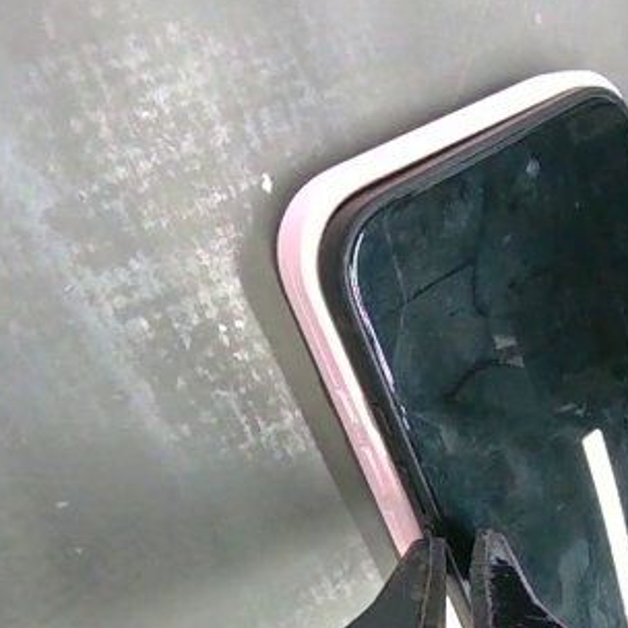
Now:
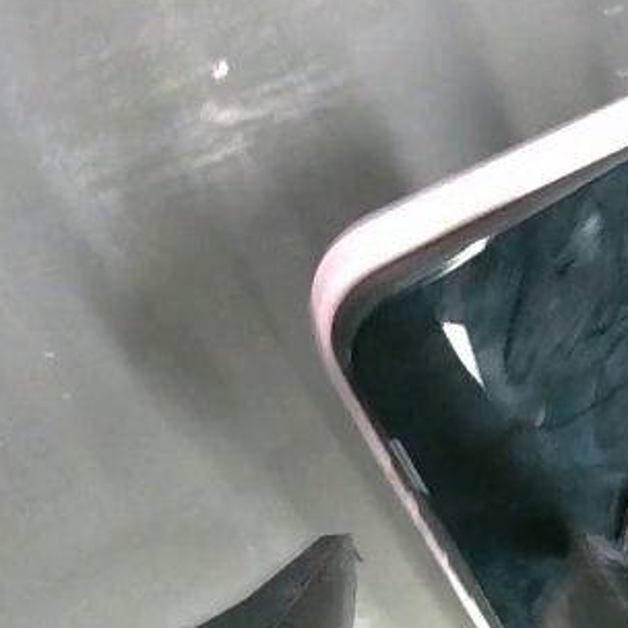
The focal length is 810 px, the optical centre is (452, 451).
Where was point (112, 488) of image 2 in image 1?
out of view
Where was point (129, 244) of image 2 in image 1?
[158, 378]
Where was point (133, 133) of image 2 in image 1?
[169, 255]
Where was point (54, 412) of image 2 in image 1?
[65, 570]
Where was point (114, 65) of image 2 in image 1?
[153, 180]
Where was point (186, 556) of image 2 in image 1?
out of view
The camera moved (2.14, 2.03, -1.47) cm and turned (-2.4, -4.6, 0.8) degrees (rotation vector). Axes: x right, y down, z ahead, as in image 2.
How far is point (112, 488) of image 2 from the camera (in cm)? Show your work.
Match in image 1: out of view, so can't triangulate
Depth by eye ≈ 15.0 cm
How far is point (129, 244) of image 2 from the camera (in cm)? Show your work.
Match in image 1: (158, 378)
Lens distortion: small
Corrected for the turn = (158, 378) rotated by (2.4, 4.6, -0.8) degrees = (227, 350)
Parallax in y = 350 − 244 = 106 px
Pixels from centre = 350 − 451 = -101 px
Depth = (focal length × move down − pixels from centre × move ahead) / parallax = (810 × 2.03 − (-101) × (-1.47)) / 106 = (1644.3 − 148.47) / 106 = 1495.83 / 106 = 14.1 cm
